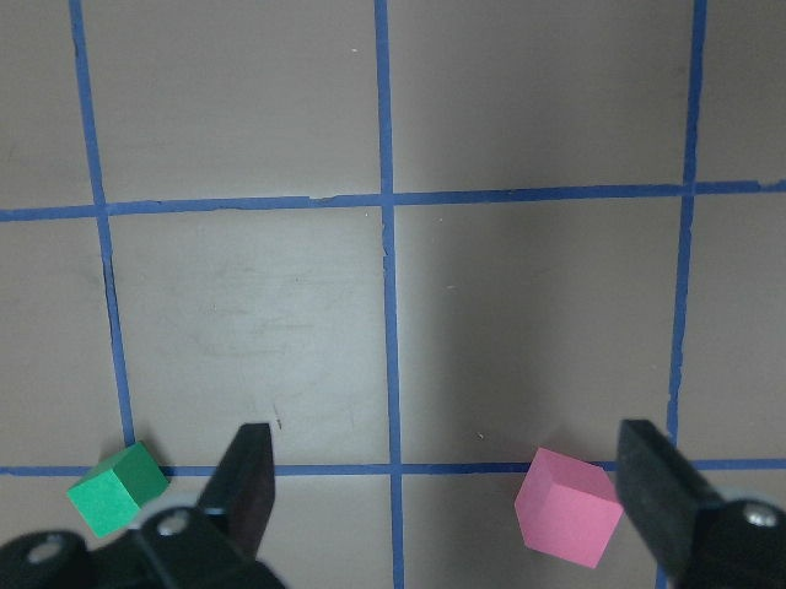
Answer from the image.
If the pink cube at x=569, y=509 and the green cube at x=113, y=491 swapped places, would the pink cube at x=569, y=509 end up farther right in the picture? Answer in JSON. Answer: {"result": "no"}
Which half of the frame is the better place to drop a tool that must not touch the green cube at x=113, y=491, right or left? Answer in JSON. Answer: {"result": "right"}
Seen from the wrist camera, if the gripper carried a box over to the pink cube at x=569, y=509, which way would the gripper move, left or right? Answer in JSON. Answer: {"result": "right"}
